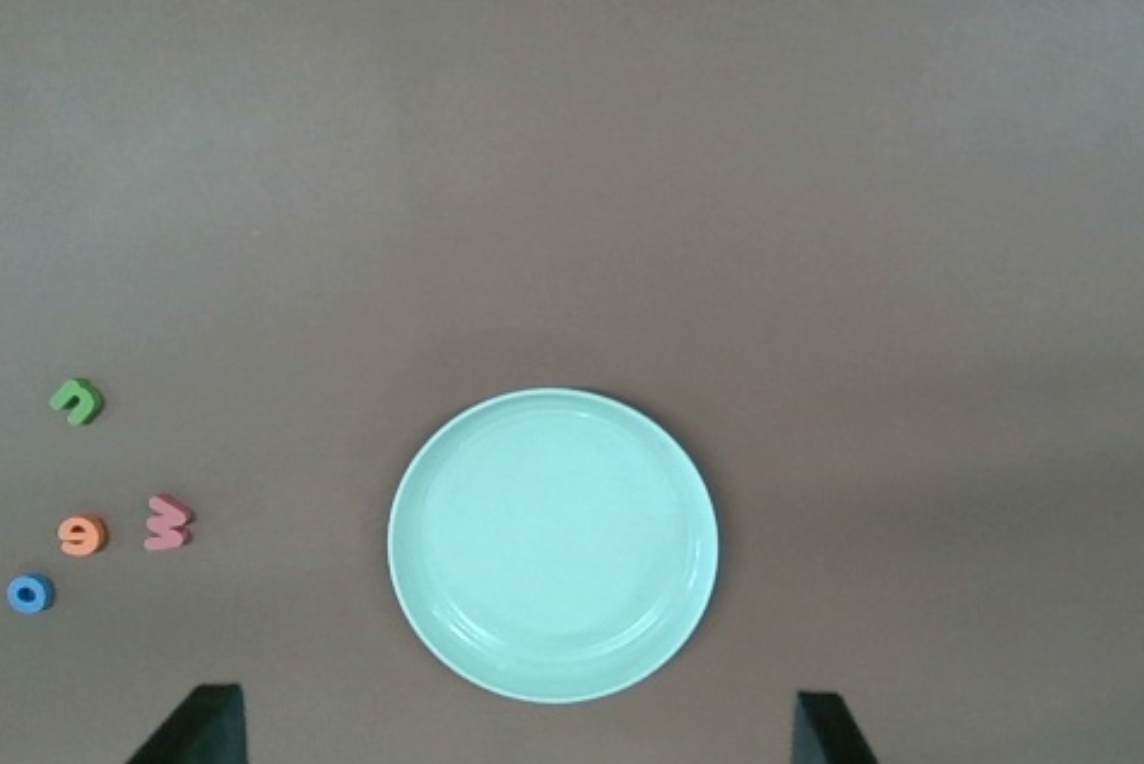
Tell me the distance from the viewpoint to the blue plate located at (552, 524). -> 0.574 meters
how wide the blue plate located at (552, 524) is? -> 0.197 meters
